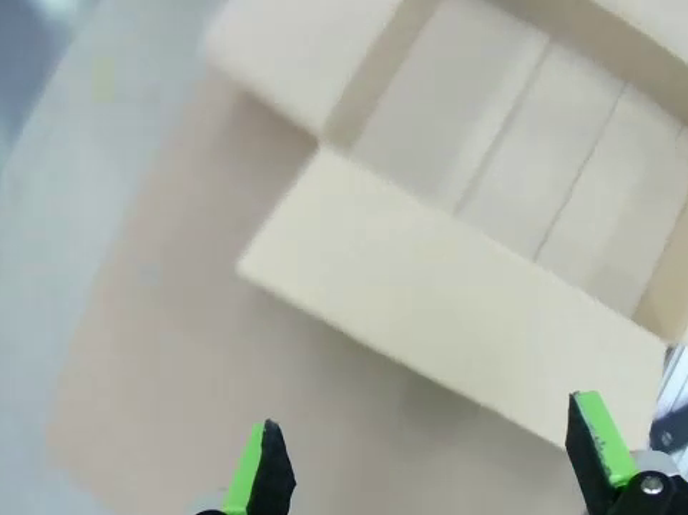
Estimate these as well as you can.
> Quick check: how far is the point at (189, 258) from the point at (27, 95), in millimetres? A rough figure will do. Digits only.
1499
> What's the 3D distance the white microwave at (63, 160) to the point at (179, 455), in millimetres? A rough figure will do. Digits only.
Not in this picture
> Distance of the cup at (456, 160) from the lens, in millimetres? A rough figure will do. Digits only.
Cup not visible
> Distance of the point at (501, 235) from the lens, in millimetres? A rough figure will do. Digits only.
499
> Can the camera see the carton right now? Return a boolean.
True
